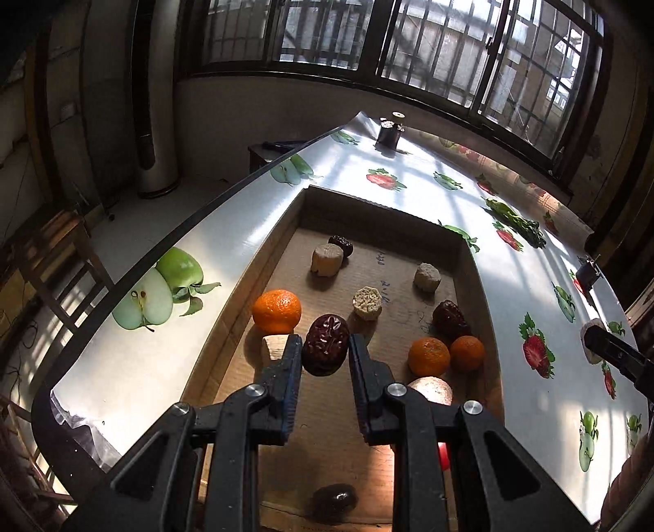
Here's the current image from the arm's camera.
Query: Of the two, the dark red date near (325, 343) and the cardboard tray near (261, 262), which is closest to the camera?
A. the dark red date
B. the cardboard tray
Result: A.
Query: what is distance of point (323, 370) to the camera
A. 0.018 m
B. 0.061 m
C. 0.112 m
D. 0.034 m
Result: C.
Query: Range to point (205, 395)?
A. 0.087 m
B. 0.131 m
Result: B.
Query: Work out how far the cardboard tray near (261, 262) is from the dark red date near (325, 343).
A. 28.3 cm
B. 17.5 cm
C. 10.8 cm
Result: C.
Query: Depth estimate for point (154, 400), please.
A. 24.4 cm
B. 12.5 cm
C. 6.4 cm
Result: B.
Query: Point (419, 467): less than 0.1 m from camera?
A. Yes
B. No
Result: A.
